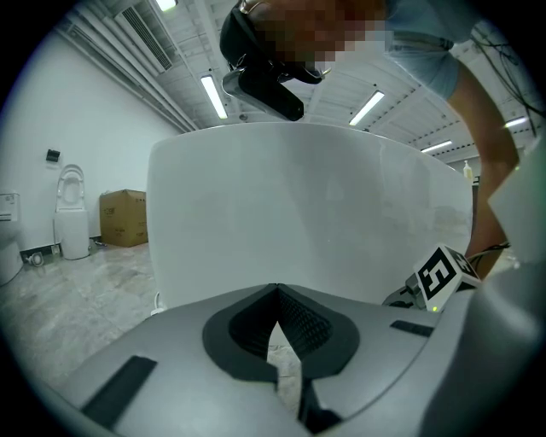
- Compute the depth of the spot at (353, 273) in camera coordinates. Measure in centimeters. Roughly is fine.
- 29 centimeters
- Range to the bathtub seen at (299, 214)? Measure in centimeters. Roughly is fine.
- 26 centimeters
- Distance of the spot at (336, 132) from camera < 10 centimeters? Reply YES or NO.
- NO
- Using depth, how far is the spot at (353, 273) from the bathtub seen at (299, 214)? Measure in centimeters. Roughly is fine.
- 22 centimeters
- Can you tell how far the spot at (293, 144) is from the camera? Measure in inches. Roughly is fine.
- 10 inches
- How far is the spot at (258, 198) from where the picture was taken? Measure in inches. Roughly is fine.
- 10 inches
